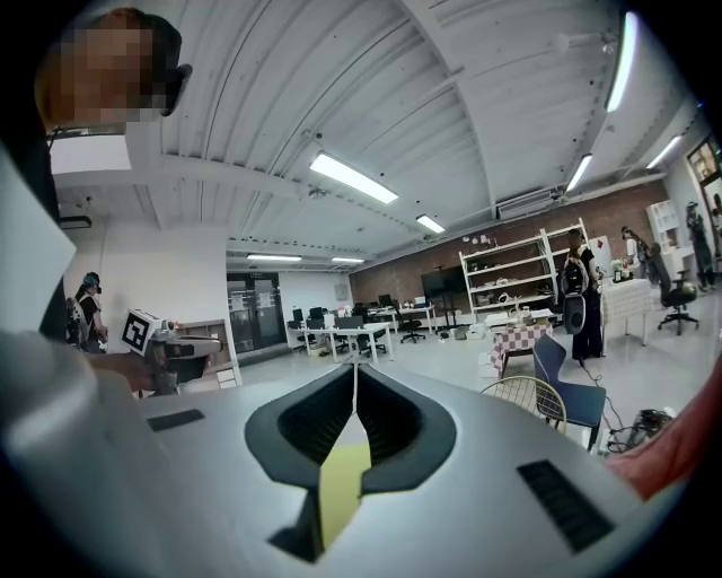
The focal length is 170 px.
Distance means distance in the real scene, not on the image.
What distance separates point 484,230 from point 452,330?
278.1 cm

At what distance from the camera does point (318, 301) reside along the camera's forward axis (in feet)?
19.076

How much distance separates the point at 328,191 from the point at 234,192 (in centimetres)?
134.1

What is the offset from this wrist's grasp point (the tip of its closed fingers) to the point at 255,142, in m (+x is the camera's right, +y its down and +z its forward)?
(-0.991, -1.425, 1.127)

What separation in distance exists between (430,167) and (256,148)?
2.216 m

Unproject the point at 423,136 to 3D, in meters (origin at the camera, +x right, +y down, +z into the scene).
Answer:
(0.757, -1.666, 1.501)

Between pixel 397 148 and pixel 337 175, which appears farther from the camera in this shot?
pixel 397 148

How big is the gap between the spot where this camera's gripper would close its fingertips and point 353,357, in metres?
4.125

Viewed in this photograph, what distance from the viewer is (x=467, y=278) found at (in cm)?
395.6

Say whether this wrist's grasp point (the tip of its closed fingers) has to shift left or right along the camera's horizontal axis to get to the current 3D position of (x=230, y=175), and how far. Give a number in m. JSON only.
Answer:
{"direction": "left", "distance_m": 1.334}

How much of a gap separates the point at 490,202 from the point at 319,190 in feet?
11.448

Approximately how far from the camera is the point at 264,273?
5076 millimetres

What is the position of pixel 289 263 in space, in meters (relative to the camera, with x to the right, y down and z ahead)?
(-2.032, -0.562, 4.870)

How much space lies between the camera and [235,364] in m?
1.867

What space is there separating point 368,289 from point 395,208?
12.610 ft

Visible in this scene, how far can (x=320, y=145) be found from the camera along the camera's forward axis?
1.450 meters

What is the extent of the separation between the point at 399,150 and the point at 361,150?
476 mm

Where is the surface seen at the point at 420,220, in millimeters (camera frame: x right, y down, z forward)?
(1172, -1145, 2939)

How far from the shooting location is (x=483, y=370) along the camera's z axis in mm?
1759

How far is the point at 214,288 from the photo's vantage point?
210.1cm

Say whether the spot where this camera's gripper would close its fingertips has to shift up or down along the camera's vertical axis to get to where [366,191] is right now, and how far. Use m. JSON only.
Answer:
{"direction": "up", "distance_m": 1.104}

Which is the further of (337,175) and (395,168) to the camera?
(395,168)

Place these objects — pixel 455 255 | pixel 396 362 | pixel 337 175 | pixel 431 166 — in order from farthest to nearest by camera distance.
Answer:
pixel 455 255, pixel 396 362, pixel 431 166, pixel 337 175

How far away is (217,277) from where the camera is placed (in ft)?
7.067

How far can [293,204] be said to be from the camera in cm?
246.5

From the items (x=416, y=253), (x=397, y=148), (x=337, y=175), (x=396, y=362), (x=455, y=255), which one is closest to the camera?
(x=337, y=175)

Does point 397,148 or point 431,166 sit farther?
point 431,166
